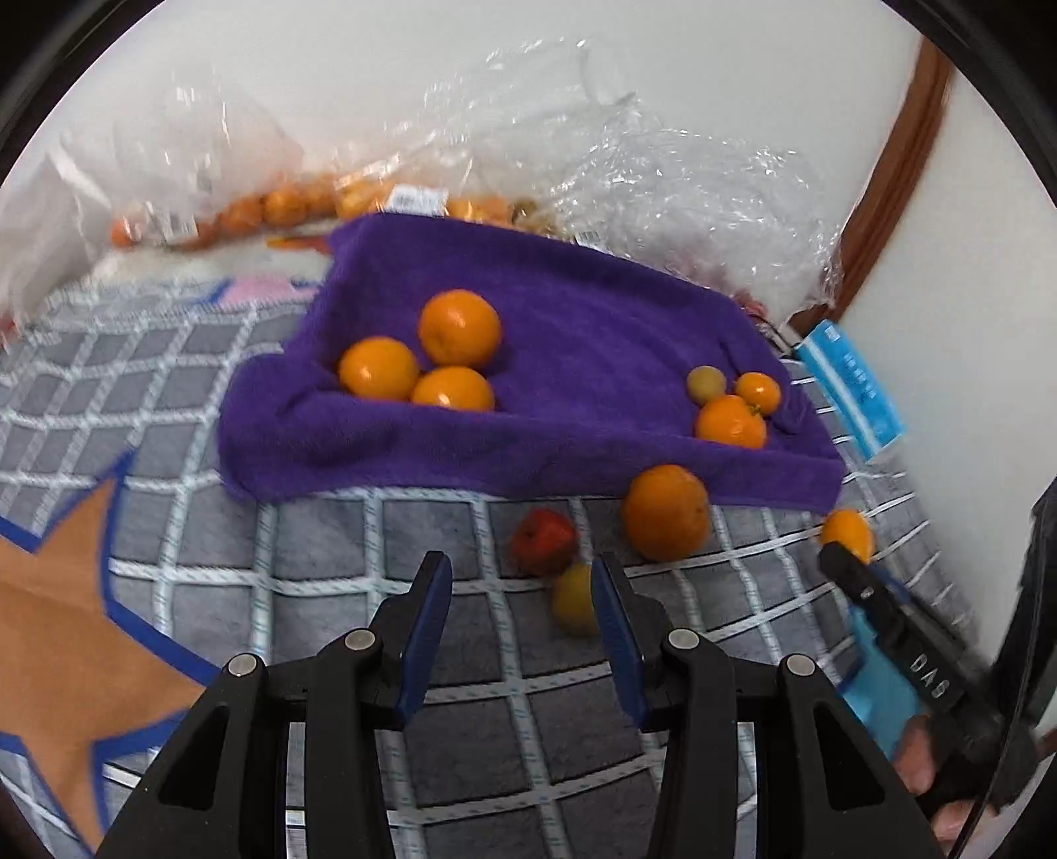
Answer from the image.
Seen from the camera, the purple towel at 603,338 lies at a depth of 26.3 cm.
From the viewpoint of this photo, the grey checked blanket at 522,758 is 10.0 cm away.
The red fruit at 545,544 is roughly 2.3 cm across.
